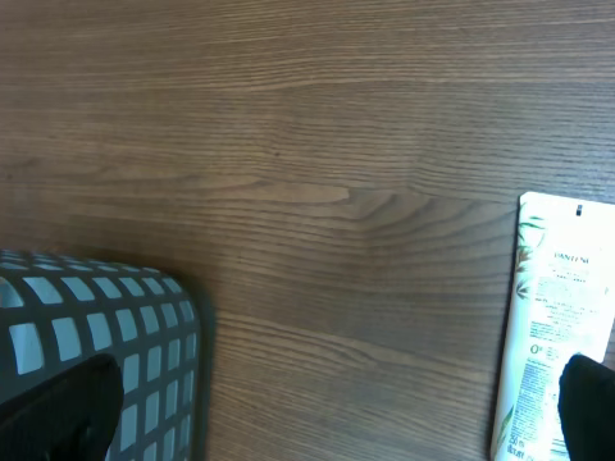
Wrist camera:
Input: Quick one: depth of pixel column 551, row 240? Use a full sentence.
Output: The distance between the camera and pixel column 551, row 240 comes out to 272mm.
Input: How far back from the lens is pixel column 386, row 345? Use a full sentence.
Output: Pixel column 386, row 345 sits 329mm from the camera.
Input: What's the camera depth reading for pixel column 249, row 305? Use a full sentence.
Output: Pixel column 249, row 305 has a depth from the camera of 377mm.
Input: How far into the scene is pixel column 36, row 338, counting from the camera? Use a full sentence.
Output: As far as I can tell, pixel column 36, row 338 is 212mm from the camera.
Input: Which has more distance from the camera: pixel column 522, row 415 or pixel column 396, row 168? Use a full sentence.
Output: Given pixel column 396, row 168 and pixel column 522, row 415, the farther one from the lens is pixel column 396, row 168.
